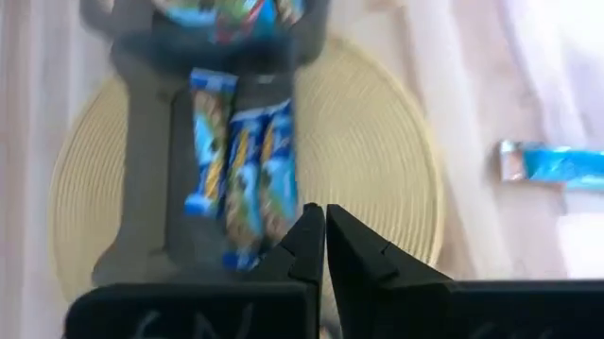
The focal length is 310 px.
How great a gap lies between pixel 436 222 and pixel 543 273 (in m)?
0.095

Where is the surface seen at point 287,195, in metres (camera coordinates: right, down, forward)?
(-0.012, 0.021, 0.253)

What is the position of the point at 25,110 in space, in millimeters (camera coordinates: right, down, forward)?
(-291, -62, 317)

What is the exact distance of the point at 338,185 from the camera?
0.281 m

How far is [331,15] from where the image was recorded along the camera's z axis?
0.311m

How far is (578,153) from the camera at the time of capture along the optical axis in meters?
0.245

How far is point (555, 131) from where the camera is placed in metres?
0.276

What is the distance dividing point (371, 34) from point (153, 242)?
28.8 centimetres

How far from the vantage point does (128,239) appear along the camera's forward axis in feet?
0.936

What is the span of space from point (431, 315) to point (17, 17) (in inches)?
19.06

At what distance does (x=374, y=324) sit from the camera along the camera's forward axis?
0.062m

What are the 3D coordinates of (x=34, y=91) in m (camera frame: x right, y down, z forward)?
(-0.283, -0.083, 0.320)

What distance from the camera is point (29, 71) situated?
12.77 inches

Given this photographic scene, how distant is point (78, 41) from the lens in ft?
1.070

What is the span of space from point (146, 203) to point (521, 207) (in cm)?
33.8

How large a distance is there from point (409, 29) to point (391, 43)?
23mm

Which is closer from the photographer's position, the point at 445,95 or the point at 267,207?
the point at 267,207

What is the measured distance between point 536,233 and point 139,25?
0.388m

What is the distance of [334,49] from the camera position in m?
0.303

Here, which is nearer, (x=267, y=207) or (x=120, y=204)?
(x=267, y=207)

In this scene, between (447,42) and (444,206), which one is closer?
(444,206)
